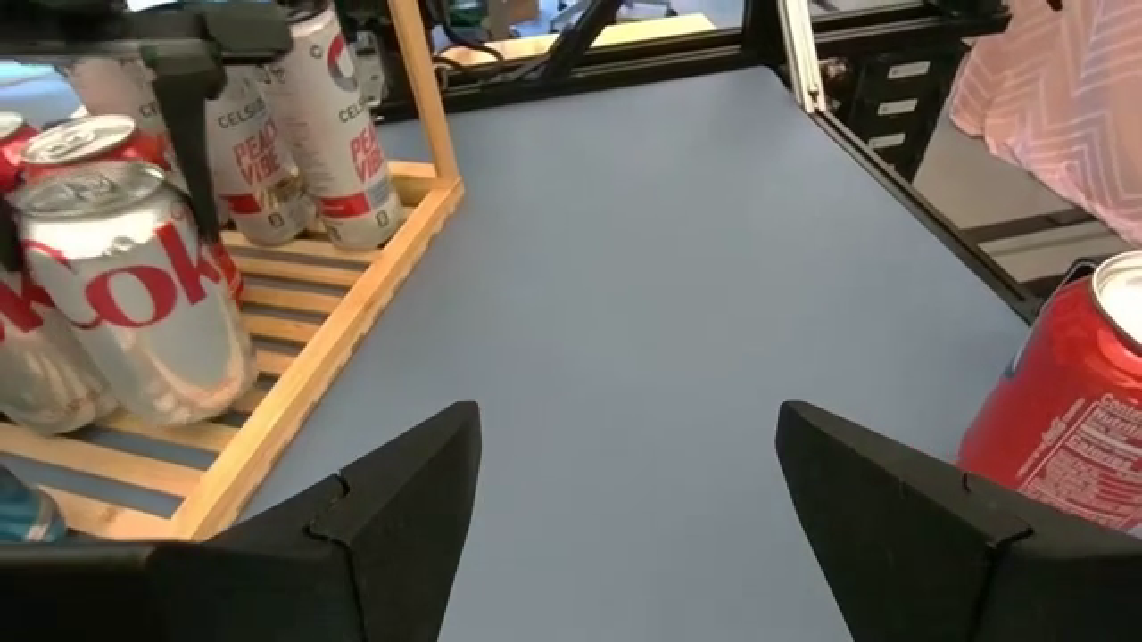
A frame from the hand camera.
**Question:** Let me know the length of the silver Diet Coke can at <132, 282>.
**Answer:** approximately 12.7 cm

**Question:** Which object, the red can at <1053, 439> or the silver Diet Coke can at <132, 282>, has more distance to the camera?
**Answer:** the silver Diet Coke can

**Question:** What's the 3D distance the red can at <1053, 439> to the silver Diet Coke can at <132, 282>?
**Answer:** approximately 36.1 cm

